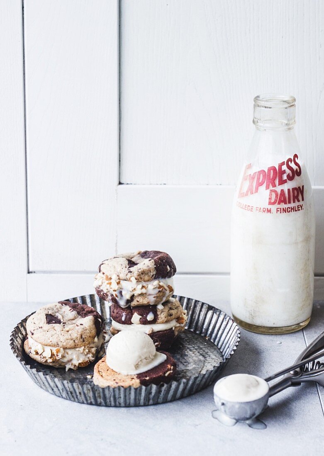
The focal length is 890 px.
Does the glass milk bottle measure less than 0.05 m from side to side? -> no
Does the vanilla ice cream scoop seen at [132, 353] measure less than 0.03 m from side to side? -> no
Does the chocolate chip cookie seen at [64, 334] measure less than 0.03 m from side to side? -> no
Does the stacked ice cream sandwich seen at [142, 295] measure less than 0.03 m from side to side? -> no
